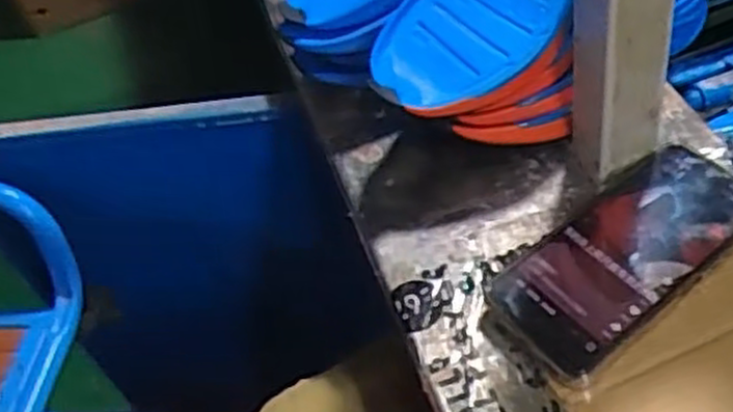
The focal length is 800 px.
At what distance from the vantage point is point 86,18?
7.161 ft

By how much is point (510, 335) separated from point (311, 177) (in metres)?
0.370

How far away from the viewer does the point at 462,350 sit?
1.436 ft

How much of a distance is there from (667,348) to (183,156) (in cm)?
49.1

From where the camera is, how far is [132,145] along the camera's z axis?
2.463 ft

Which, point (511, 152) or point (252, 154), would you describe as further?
point (252, 154)

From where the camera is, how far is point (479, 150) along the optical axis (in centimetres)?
52.5

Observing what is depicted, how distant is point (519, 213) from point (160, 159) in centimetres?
39.5

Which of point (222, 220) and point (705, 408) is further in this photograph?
point (222, 220)

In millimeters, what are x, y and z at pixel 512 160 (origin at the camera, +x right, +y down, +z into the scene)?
(97, -30, 520)

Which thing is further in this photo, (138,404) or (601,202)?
(138,404)

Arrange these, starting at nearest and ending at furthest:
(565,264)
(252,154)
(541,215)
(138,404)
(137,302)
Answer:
(565,264) → (541,215) → (252,154) → (137,302) → (138,404)

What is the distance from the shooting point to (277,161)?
74.8 cm

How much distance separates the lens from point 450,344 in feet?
1.451

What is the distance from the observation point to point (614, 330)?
1.328 feet

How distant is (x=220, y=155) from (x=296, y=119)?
0.093 metres

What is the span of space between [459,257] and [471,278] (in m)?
0.020

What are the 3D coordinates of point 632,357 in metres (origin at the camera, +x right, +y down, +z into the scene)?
(0.139, 0.080, 0.407)

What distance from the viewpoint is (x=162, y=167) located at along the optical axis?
30.53 inches

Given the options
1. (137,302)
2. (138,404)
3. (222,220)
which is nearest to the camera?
(222,220)

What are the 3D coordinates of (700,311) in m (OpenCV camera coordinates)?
(0.181, 0.058, 0.416)

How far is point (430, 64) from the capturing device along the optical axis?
0.481 m

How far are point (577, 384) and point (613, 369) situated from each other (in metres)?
0.020
